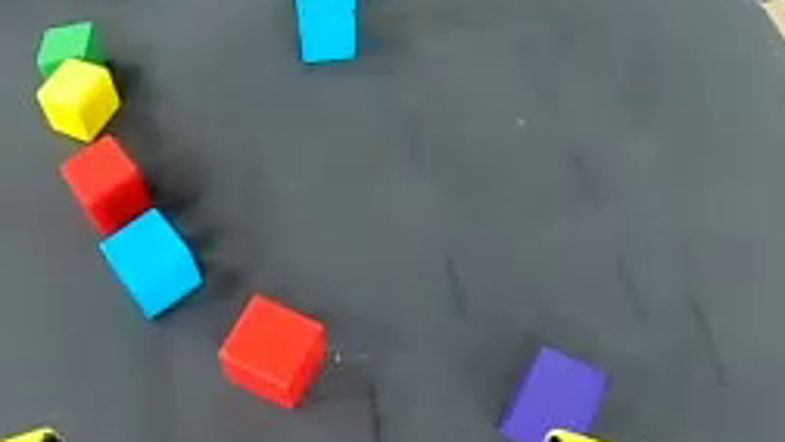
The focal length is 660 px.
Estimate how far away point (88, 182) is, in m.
0.293
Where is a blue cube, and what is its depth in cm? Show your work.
Position in the image: (151, 256)
Edge pixels: (127, 224), (178, 299)
Apparent span = √((178 - 127)² + (299 - 224)²) = 91 px
Actual span ≈ 3.9 cm
Distance = focal length × actual span / apparent span = 660 × 3.9 / 91 = 28.3 cm
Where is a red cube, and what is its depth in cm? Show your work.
Position in the image: (275, 350)
Edge pixels: (232, 331), (316, 372)
Apparent span = √((316 - 232)² + (372 - 331)²) = 93 px
Actual span ≈ 3.6 cm
Distance = focal length × actual span / apparent span = 660 × 3.6 / 93 = 25.5 cm
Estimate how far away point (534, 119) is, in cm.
34.3
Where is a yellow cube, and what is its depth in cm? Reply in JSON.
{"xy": [79, 94], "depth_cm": 32.5}
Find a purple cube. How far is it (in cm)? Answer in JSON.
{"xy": [559, 396], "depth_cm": 22.9}
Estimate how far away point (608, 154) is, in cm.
32.9
